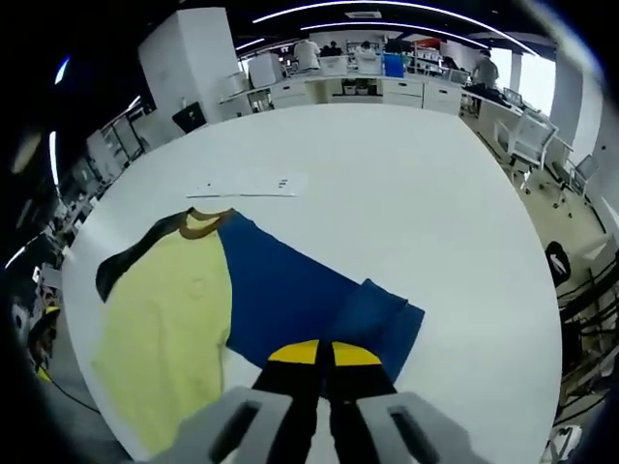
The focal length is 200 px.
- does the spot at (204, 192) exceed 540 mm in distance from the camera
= No.
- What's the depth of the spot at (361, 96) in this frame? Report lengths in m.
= 3.39
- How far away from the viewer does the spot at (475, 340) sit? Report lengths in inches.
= 6
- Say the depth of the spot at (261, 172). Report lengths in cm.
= 40
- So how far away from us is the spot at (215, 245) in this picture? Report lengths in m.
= 0.29
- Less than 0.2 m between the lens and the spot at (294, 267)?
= No.
